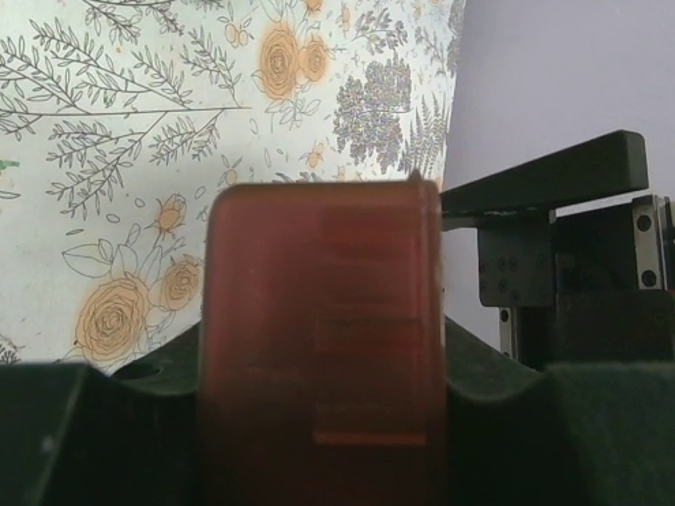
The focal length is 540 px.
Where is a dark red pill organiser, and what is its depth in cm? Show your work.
Location: (321, 394)
Endpoints: (202, 358), (444, 355)
Span in pixels = √((444 - 202)² + (358 - 355)²) = 242 px
Real span ≈ 3.1 cm
Distance from the camera = focal length × real span / span in pixels = 540 × 3.1 / 242 = 6.9 cm
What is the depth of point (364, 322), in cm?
6.7
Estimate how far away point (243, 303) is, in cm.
6.9
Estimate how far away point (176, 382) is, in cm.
6.9
